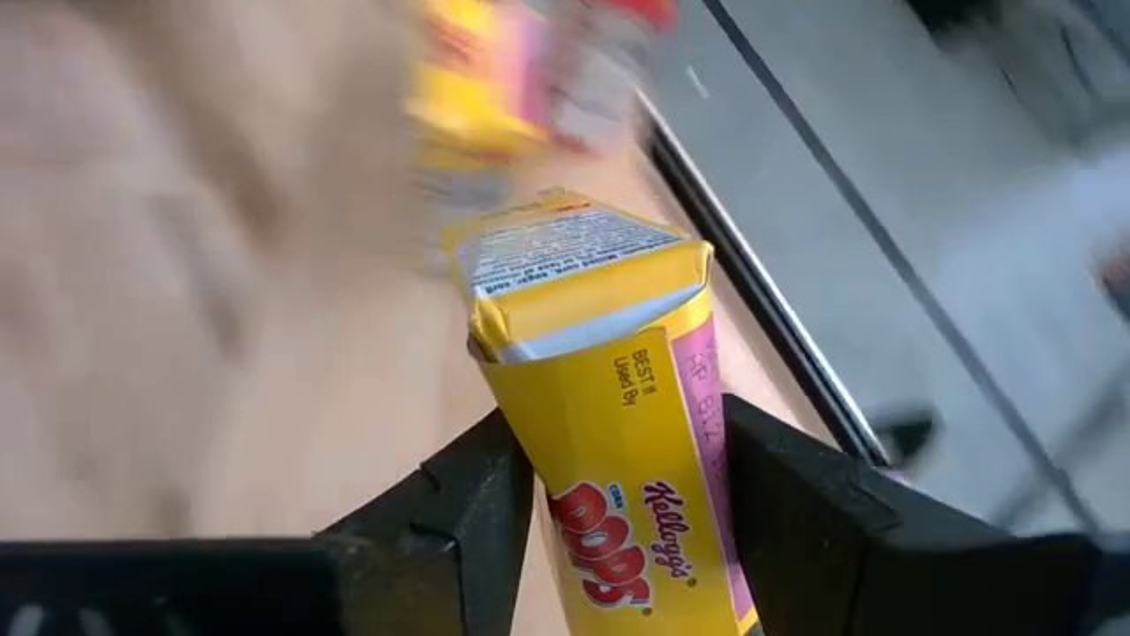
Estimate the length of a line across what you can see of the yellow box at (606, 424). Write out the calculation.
Physical size ≈ 2.9 cm
Edges: (525, 448), (720, 391)
Size in the image = √((720 − 525)² + (448 − 391)²) = 203 px
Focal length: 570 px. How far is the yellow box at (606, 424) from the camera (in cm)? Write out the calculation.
Distance from the camera = focal length × physical size / size in the image = 570 × 2.9 / 203 = 8.1 cm
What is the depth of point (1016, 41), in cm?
245.7
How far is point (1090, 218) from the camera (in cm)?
216.7
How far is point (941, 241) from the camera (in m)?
1.905
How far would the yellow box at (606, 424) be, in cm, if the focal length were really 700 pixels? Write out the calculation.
Distance from the camera = focal length × physical size / size in the image = 700 × 2.9 / 203 = 10.0 cm
